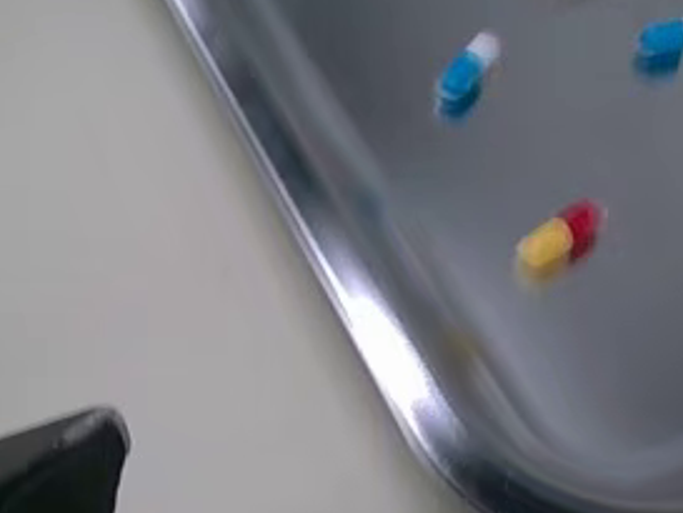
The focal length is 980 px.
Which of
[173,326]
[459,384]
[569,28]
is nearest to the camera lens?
[459,384]

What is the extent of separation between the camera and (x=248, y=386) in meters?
0.207

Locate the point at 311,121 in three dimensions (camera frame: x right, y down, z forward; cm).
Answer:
(-0.7, -3.1, 23.7)

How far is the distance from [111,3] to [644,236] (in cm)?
15.6

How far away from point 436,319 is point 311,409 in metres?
0.032

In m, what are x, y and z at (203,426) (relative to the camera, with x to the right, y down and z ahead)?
(-0.028, 0.036, 0.202)

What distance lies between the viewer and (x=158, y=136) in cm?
24.9

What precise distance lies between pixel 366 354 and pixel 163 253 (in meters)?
0.068

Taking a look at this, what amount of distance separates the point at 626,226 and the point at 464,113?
49mm

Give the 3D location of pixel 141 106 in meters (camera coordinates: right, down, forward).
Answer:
(-0.050, -0.037, 0.255)

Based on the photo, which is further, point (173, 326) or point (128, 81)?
point (128, 81)

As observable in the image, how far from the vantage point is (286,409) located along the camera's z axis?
20.3 cm

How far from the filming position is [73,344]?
0.217m

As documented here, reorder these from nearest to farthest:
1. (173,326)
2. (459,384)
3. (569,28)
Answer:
(459,384)
(173,326)
(569,28)

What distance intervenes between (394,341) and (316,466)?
34mm

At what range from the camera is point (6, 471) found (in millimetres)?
76

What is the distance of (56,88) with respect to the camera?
261 millimetres

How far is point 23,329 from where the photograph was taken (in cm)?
22.1

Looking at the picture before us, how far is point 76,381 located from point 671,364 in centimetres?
12.6

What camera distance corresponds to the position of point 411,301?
194mm

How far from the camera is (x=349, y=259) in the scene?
0.193 meters

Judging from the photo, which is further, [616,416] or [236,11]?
[236,11]

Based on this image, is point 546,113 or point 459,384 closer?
point 459,384
